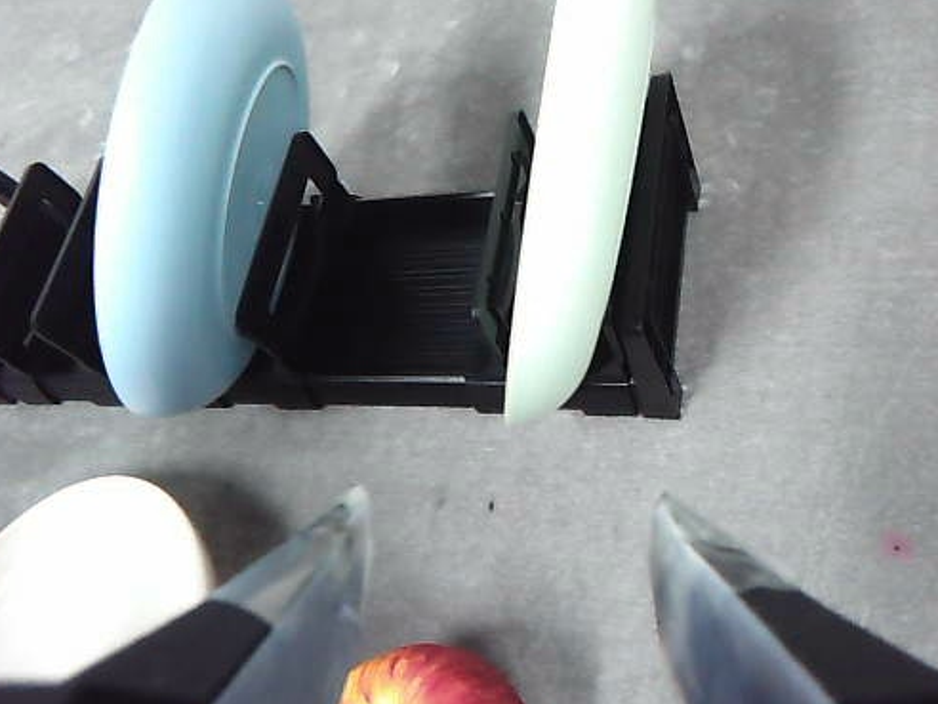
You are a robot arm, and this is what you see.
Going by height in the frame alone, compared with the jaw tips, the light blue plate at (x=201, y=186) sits higher.
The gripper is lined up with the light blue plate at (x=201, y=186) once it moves 0.108m left and 0.018m up.
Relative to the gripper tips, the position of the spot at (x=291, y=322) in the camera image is higher.
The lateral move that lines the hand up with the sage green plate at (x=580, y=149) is 0.019m right.
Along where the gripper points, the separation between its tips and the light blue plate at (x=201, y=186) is 0.188m.
